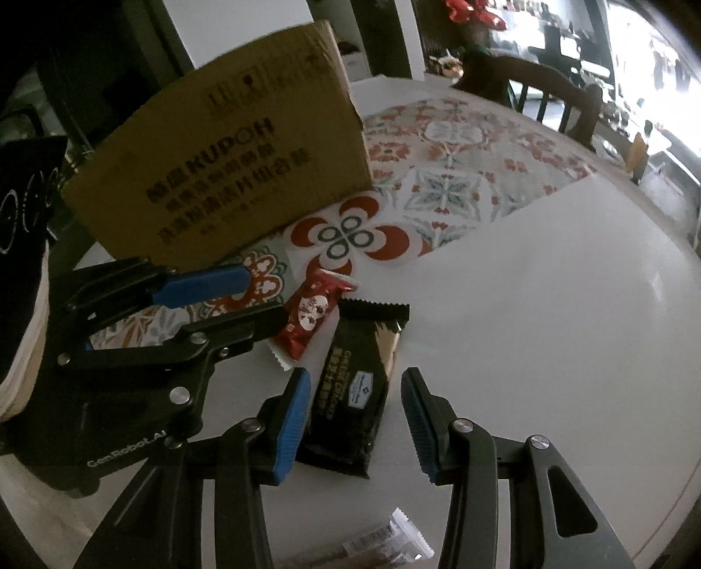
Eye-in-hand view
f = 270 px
The black cheese cracker packet at column 355, row 385 to the brown KUPOH cardboard box at column 228, row 162, how far? Measure in cm.
Answer:
17 cm
For a 2.1 cm opening, is the black cheese cracker packet at column 355, row 385 narrow enough?
Answer:
no
depth from camera for the brown KUPOH cardboard box at column 228, row 162
Measure in cm.
Answer:
15 cm
Work out which of the red snack packet at column 311, row 315 and the black cheese cracker packet at column 355, row 385 is closer to the camera.
Answer:
the black cheese cracker packet
